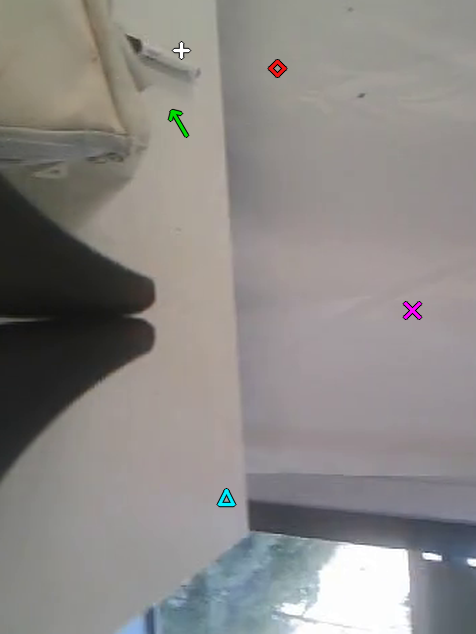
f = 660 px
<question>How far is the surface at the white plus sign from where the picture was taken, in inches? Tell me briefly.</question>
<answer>27.8 in.</answer>
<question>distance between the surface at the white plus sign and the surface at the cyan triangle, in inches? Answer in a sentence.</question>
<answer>They're about 18.8 in apart.</answer>
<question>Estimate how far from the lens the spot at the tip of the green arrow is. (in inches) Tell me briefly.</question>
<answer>26.3 in or so.</answer>
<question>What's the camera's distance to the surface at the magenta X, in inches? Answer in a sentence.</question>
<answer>The camera is 27.4 in from the surface at the magenta X.</answer>
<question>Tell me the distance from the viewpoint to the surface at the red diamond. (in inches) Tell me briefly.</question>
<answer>29.8 in, roughly.</answer>
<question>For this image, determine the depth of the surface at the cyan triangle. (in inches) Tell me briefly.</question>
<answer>Roughly 28.4 in from the viewpoint.</answer>
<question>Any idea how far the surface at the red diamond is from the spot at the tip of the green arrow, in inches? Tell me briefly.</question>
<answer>Roughly 6.4 in.</answer>
